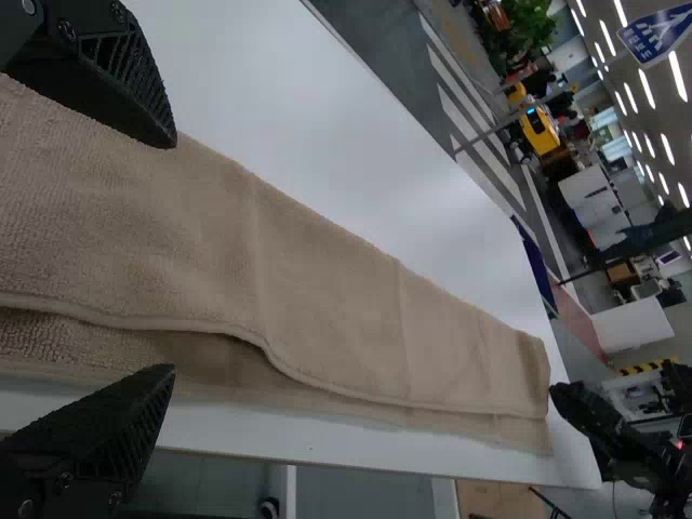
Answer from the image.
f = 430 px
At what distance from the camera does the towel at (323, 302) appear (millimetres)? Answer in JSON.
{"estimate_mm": 354}

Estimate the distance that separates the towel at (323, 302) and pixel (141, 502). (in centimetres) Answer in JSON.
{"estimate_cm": 86.9}

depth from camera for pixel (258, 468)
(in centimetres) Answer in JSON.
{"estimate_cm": 113.8}

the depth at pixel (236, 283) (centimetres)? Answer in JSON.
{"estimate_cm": 29.0}

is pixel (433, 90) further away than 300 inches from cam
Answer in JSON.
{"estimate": false}

